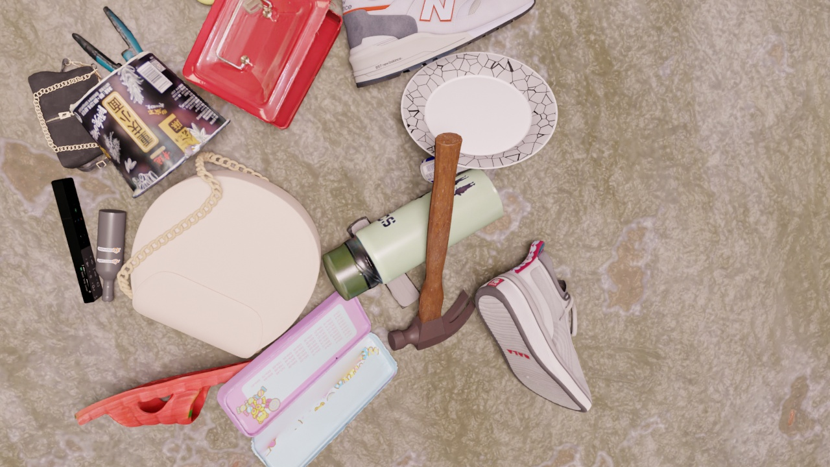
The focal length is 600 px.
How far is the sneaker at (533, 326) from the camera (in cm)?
82.0
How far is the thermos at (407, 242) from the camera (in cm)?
75.3
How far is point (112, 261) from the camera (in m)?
0.711
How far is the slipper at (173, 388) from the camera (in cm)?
73.7
